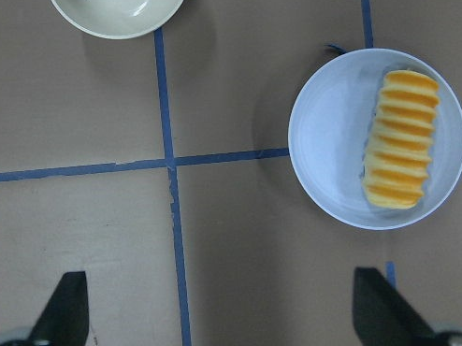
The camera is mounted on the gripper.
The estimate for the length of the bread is 0.148 m.
